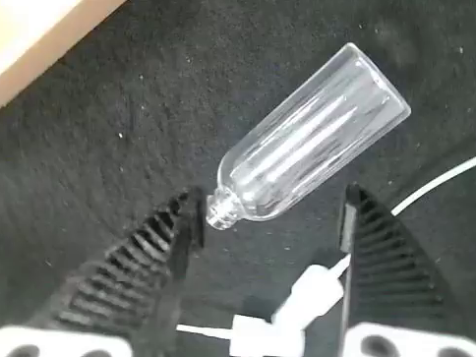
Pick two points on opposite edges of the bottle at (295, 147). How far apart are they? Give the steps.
Physical size ≈ 4.5 cm
Endpoints: (267, 115), (324, 181)
Size in the image = √((324 − 267)² + (181 − 115)²) = 87 px
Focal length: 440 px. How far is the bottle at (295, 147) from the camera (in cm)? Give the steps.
Depth = focal length × physical size / size in the image = 440 × 4.5 / 87 = 22.8 cm
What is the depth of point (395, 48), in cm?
21.1
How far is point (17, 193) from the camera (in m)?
0.274
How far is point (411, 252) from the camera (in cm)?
10.0
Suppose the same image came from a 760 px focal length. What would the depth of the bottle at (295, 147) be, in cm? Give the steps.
Depth = focal length × physical size / size in the image = 760 × 4.5 / 87 = 39.3 cm
